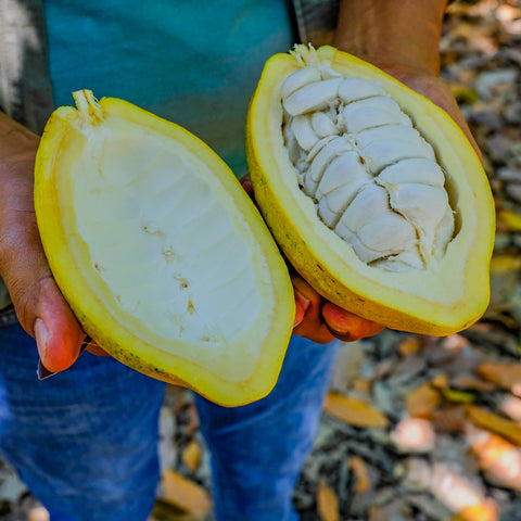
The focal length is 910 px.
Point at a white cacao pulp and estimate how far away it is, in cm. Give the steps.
Position in the image: (366, 168)
Opposite edges: (299, 71), (431, 262)
Apparent size = sqrt((431 - 299)^2 + (262 - 71)^2) = 232 px
Actual size: about 11.5 cm
Distance from the camera = focal length * actual size / apparent size = 910 * 11.5 / 232 = 45.1 cm
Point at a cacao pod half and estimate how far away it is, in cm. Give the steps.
Position in the image: (161, 251)
Opposite edges: (59, 110), (265, 394)
Apparent size = sqrt((265 - 59)^2 + (394 - 110)^2) = 351 px
Actual size: about 17.1 cm
Distance from the camera = focal length * actual size / apparent size = 910 * 17.1 / 351 = 44.3 cm
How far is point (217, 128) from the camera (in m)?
0.52
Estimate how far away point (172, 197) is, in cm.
46.1
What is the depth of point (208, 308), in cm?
44.1
